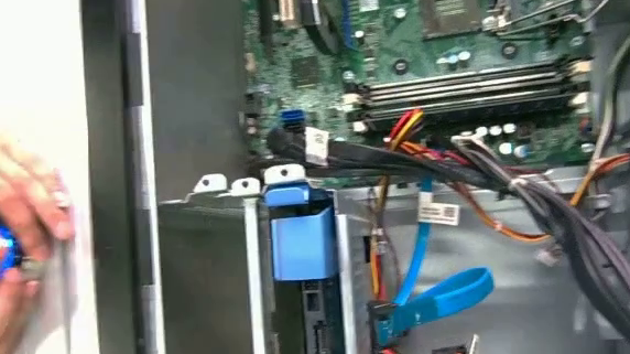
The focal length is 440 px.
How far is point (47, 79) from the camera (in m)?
0.40
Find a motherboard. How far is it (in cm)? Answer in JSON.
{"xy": [356, 42], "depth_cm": 31.9}
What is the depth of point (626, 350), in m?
0.28
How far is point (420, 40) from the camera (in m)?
0.31
